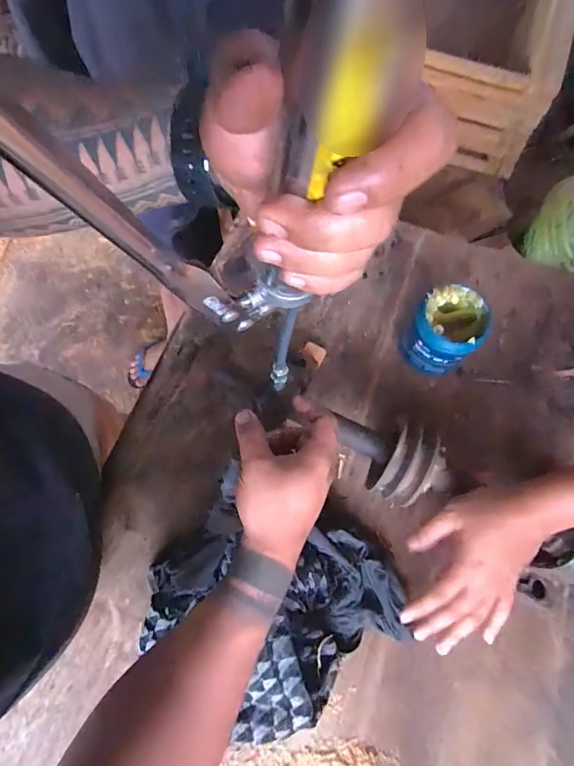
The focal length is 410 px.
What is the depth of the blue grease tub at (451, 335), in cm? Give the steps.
Opposite edges: (474, 290), (419, 373)
Physical span ≈ 13.0 cm
Apparent span = √((474 − 419)² + (373 − 290)²) = 100 px
Depth = focal length × physical span / apparent span = 410 × 13.0 / 100 = 53.3 cm
